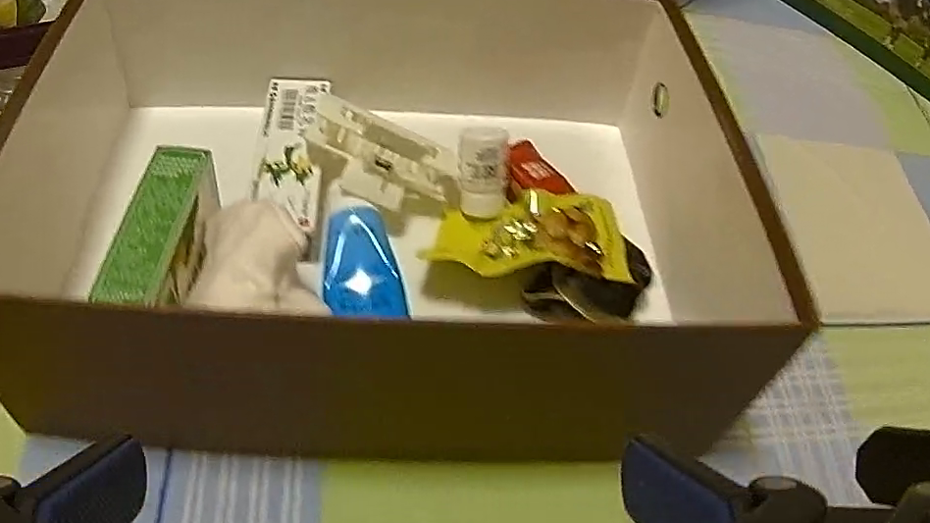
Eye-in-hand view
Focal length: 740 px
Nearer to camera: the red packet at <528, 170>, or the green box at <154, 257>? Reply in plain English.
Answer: The green box is the nearer one.
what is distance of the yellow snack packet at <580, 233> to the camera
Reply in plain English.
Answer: Somewhere near 375 millimetres.
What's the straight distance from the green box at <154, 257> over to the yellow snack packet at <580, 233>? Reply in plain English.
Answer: Straight line: 214 millimetres.
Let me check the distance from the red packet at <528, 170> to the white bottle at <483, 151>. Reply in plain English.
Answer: Roughly 33 millimetres in a straight line.
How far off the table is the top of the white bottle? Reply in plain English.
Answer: It reaches 44 millimetres.
